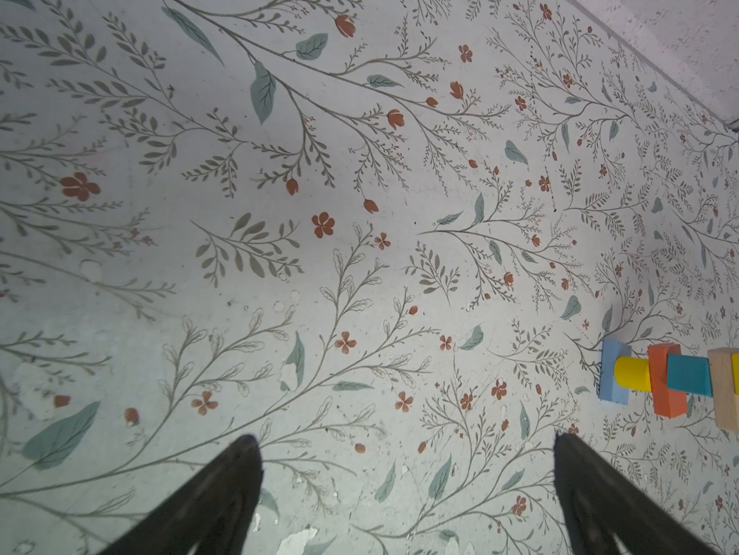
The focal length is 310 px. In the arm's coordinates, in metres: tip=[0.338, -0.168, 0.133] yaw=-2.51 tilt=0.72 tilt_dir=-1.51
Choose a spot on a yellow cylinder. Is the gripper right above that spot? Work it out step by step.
Yellow cylinder: at (632, 368)
Spot straight below the gripper: (325, 378)
Error right in the picture ≈ 0.298 m
Error up in the picture ≈ -0.011 m, ignoring height (the point only appears above the landing spot because of the viewpoint)
Picture right, in the arm's axes = (cos(yaw), sin(yaw)) = (cos(-2.51), sin(-2.51)) = (-0.807, -0.590)
Picture up, in the arm's axes = (-sin(yaw), cos(yaw)) = (0.590, -0.807)
Move = error right × picture right + error up × picture up = 0.298 × (-0.807, -0.590) + (-0.011) × (0.590, -0.807) = (-0.247, -0.167) m
New position = tip + move = (0.338, -0.168) + (-0.247, -0.167) = (0.091, -0.335) m
Length of the move = √((-0.247)² + (-0.167)²) = 0.298 m
Lined up (within 0.02 m)? 0.298 ≥ 0.02, so no
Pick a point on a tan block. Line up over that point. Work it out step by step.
Tan block: at (734, 409)
Spot straight below the gripper: (325, 378)
Error right in the picture ≈ 0.300 m
Error up in the picture ≈ -0.031 m
Picture right, in the arm's axes = (cos(yaw), sin(yaw)) = (cos(-2.51), sin(-2.51)) = (-0.807, -0.590)
Picture up, in the arm's axes = (-sin(yaw), cos(yaw)) = (0.590, -0.807)
Move = error right × picture right + error up × picture up = 0.300 × (-0.807, -0.590) + (-0.031) × (0.590, -0.807) = (-0.260, -0.152) m
New position = tip + move = (0.338, -0.168) + (-0.260, -0.152) = (0.078, -0.320) m
Length of the move = √((-0.260)² + (-0.152)²) = 0.301 m
Already lined up (within 0.02 m)? 0.301 ≥ 0.02, so no
